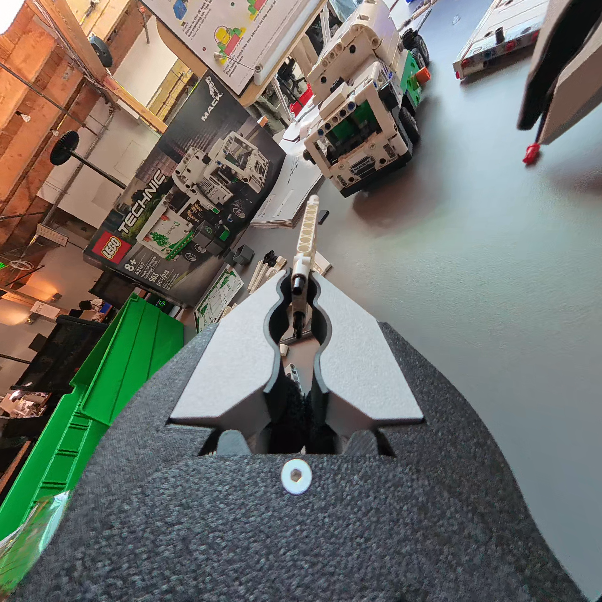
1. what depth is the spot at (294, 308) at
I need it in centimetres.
12.3
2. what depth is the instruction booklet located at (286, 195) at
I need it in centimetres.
40.9
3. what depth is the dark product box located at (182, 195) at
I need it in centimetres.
43.4
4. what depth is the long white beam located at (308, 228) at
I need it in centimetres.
14.3
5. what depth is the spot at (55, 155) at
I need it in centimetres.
252.6
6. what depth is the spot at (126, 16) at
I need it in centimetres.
465.7
